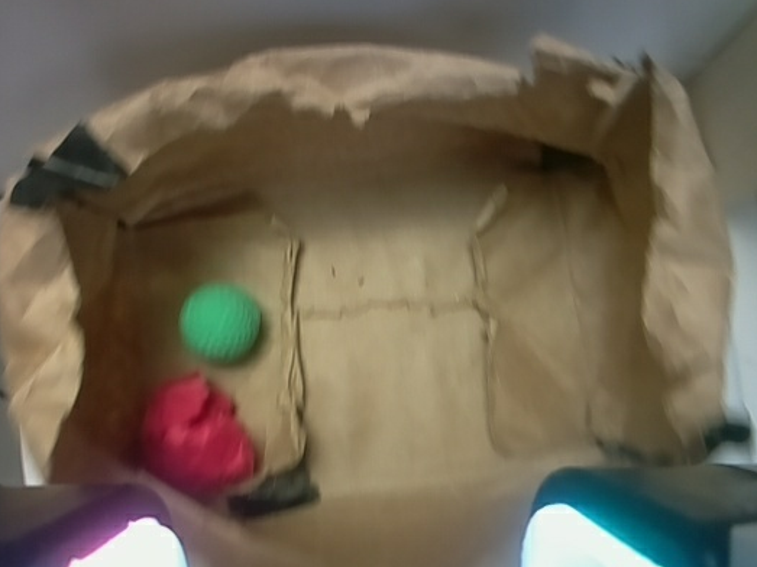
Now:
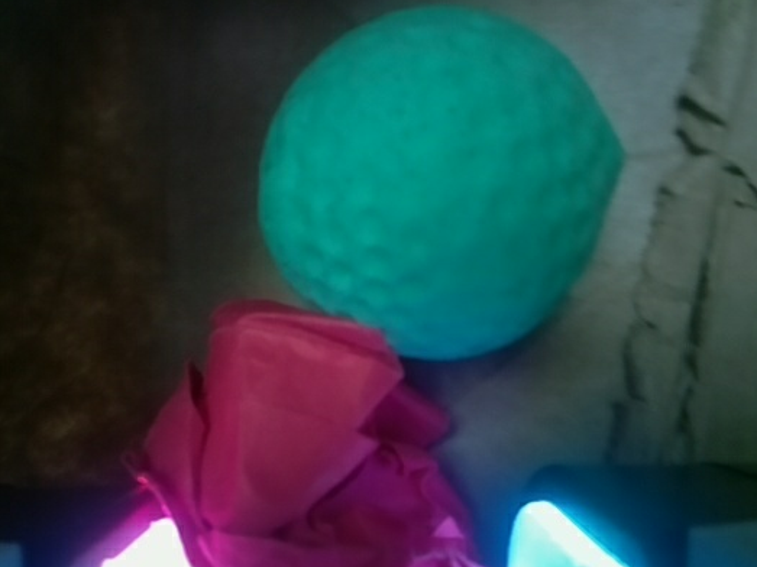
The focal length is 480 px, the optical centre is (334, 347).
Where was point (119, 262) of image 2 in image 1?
[126, 362]
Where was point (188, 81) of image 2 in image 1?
[143, 301]
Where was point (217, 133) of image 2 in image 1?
[155, 317]
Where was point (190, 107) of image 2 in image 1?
[144, 309]
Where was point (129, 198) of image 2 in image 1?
[127, 341]
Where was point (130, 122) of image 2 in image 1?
[125, 317]
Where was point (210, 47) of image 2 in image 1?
[149, 290]
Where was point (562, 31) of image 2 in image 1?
[250, 280]
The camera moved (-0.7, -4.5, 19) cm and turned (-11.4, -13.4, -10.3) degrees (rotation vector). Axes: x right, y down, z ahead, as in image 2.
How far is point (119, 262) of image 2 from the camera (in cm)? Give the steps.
In image 1: (126, 362)
Lens distortion: small
With the camera's turn undone = (126, 362) rotated by (11.4, 13.4, 10.3) degrees = (255, 242)
Shift in x = 255 - 119 = 136 px
Pixels from centre = 255 - 334 = -79 px
Depth = (focal length × move right - pixels from centre × move ahead) / shift = (480 × (-0.7) - (-79) × 19) / 136 = (-336 - (-1501)) / 136 = 1165 / 136 = 8.6 cm
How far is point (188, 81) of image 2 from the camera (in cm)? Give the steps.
In image 1: (143, 301)
Lens distortion: too large to triangulate
Estimated depth ≈ 8.6 cm
